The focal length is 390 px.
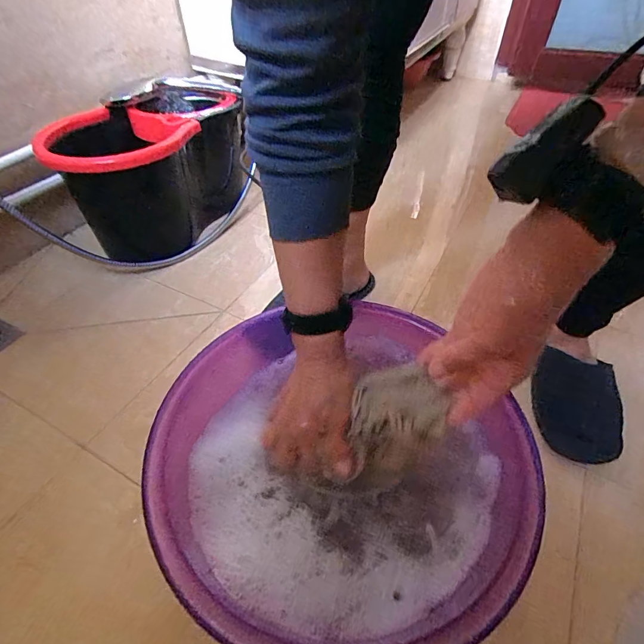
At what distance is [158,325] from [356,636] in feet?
1.73

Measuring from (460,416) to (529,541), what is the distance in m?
0.12

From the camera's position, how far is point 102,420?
0.55 metres

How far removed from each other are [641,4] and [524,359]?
4.524 feet

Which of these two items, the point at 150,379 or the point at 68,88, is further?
the point at 68,88

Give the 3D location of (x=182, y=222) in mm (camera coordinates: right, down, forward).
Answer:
(-280, -201, 794)

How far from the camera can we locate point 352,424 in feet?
1.29

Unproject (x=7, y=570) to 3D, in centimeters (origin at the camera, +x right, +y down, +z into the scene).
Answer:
(-33.7, 26.7, 42.3)

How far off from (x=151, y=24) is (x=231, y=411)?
2.732 feet

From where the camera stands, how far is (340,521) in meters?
0.40

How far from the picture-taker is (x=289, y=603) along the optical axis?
1.153 feet

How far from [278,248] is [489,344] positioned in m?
0.21

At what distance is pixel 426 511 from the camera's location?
410mm

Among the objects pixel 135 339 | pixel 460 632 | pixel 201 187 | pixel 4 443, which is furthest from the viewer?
pixel 201 187

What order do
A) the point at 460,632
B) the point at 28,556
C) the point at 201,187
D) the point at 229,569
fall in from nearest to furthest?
the point at 460,632, the point at 229,569, the point at 28,556, the point at 201,187

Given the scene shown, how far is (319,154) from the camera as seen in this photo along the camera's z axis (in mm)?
328

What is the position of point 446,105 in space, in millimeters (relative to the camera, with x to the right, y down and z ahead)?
(458, -795, 1448)

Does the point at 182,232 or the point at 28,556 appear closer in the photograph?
the point at 28,556

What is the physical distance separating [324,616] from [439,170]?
1.51 meters

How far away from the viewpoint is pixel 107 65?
30.03 inches

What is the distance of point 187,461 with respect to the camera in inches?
16.71

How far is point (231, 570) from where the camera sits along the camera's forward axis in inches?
14.28

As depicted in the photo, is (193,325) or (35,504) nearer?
(35,504)
